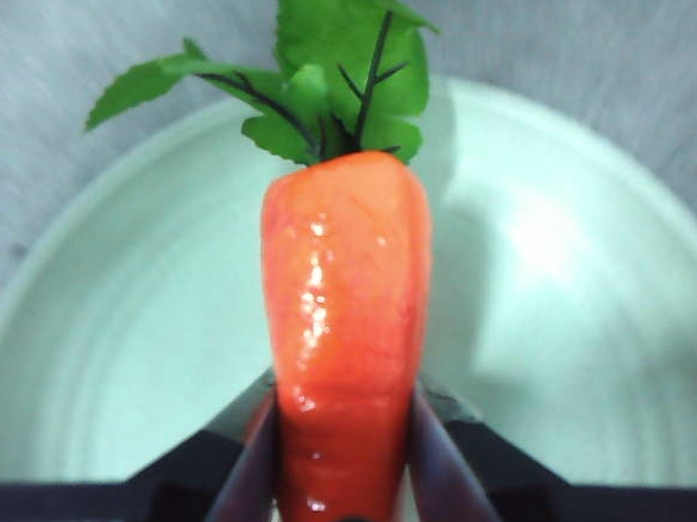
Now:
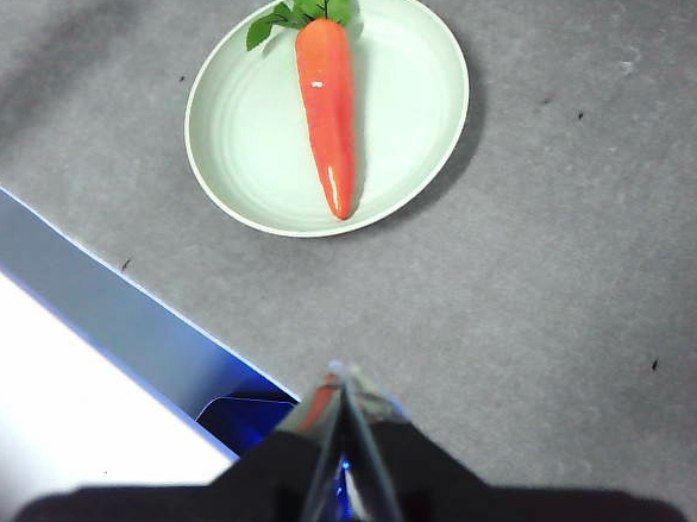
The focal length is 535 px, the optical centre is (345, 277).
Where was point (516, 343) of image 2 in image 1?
out of view
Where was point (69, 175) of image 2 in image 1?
out of view
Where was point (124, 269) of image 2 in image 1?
out of view
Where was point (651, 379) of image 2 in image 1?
out of view
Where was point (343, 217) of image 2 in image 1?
out of view
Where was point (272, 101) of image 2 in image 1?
[205, 339]
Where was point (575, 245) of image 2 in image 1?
out of view
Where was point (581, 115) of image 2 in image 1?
out of view
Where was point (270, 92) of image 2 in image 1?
[202, 311]
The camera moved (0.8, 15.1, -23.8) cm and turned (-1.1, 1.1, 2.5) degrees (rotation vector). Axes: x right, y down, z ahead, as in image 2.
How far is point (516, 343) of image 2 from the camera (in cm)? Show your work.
Match in image 1: out of view, so can't triangulate
Depth ≈ 31.8 cm
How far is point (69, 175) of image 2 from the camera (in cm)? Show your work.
Match in image 1: out of view, so can't triangulate
Depth ≈ 42.2 cm
